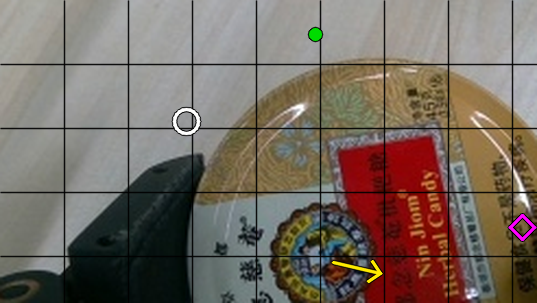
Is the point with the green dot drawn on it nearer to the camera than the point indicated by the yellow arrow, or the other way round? The point indicated by the yellow arrow
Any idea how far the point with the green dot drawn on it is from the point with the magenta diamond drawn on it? 9.4 cm
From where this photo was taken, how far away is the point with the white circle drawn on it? 14.5 cm
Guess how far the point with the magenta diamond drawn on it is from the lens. 7.5 cm
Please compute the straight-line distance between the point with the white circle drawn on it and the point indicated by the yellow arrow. 8.6 cm
